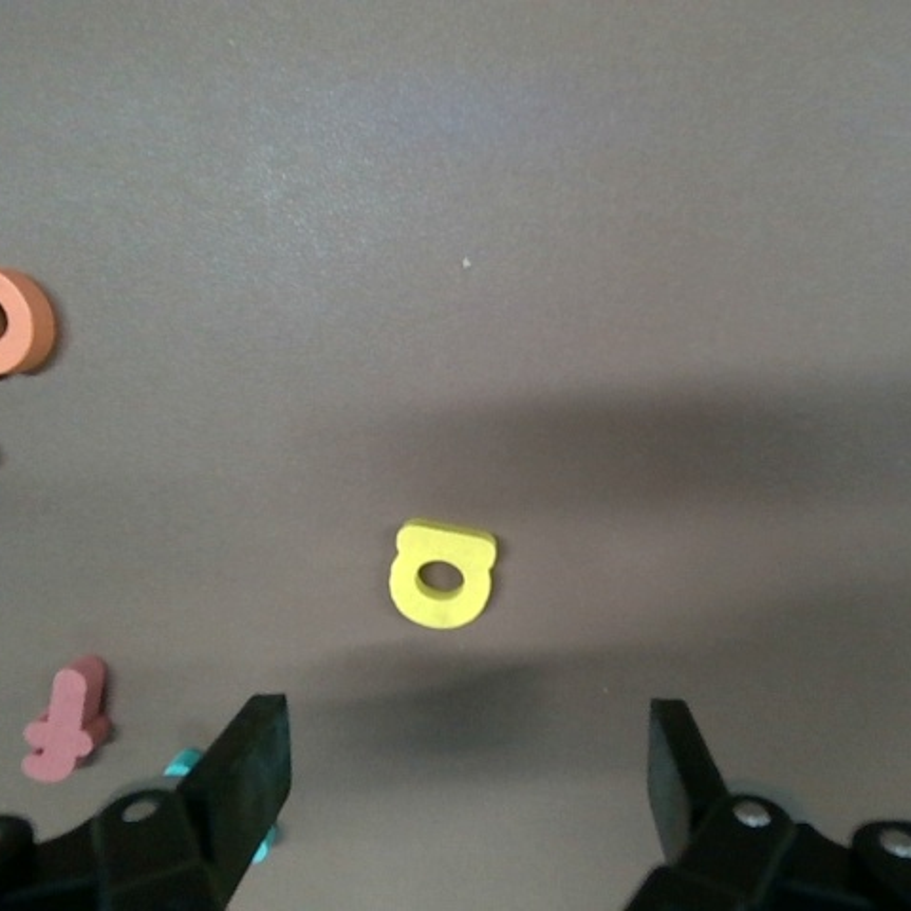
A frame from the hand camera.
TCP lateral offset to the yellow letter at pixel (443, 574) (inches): left by 0.4
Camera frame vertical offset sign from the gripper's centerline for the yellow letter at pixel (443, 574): up
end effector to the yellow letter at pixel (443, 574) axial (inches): 1.0
